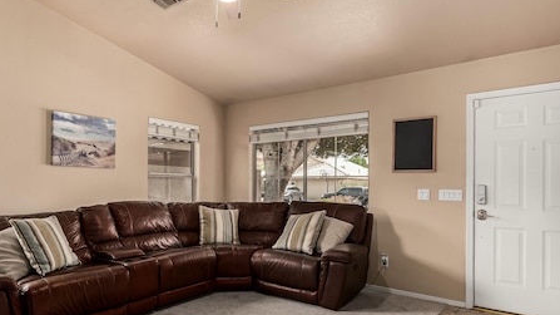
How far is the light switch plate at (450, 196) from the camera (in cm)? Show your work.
Edge pixels: (438, 194), (462, 195)
Real span ≈ 24.5 cm
Span in pixels = √((462 − 438)² + (195 − 194)²) = 24 px
Focal length ≈ 380 px
Distance from the camera = focal length × real span ÷ span in pixels = 380 × 24.5 ÷ 24 = 387.9 cm
